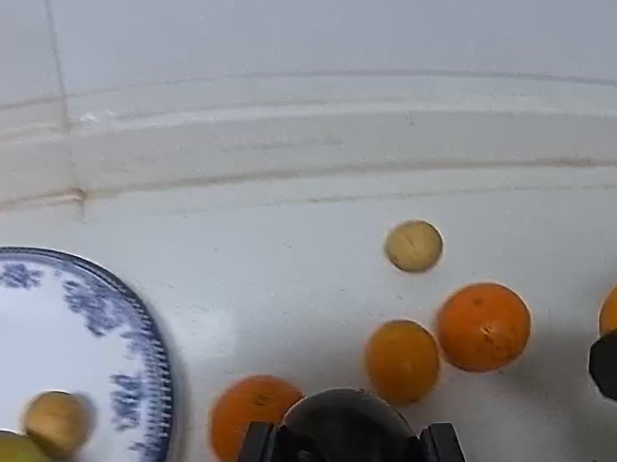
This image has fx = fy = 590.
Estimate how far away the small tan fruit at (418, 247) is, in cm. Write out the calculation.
Actual size ≈ 3.0 cm
Edge pixels: (383, 247), (442, 247)
Size in the image = 442 − 383 = 59 px
Distance = focal length × actual size / size in the image = 590 × 3.0 / 59 = 30.0 cm
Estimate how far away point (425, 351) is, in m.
0.23
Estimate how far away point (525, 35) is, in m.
0.34
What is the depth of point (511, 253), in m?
0.32
